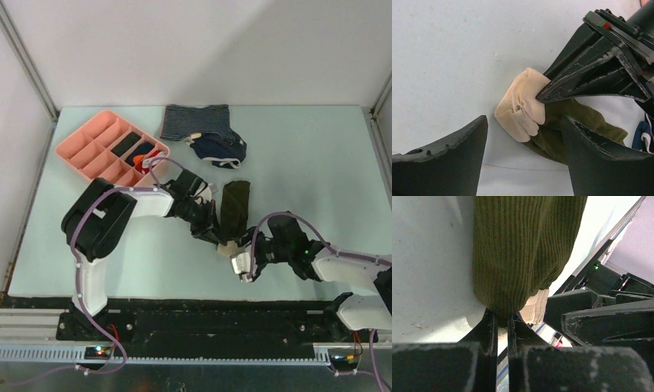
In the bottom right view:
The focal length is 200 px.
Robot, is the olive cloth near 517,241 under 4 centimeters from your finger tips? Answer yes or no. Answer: No.
